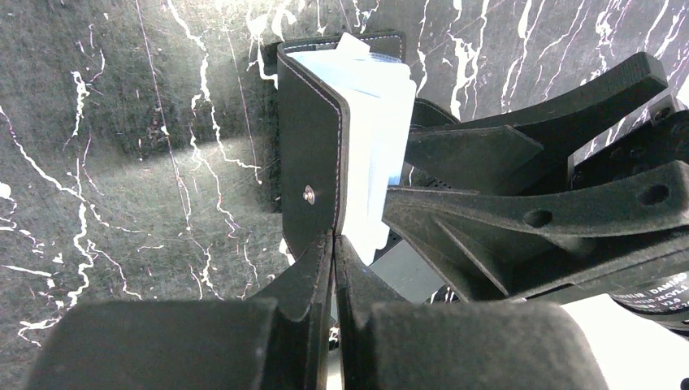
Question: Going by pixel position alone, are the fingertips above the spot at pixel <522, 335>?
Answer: yes

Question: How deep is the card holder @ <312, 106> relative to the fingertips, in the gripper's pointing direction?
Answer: 3.8 centimeters

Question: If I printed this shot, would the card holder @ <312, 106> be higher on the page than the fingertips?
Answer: yes

